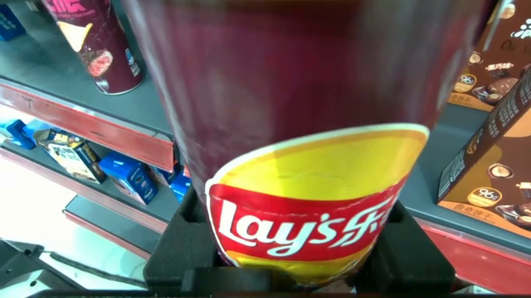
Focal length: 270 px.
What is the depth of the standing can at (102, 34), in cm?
31.7
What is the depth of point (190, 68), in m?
0.044
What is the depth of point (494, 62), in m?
0.265
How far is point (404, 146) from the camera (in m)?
0.051
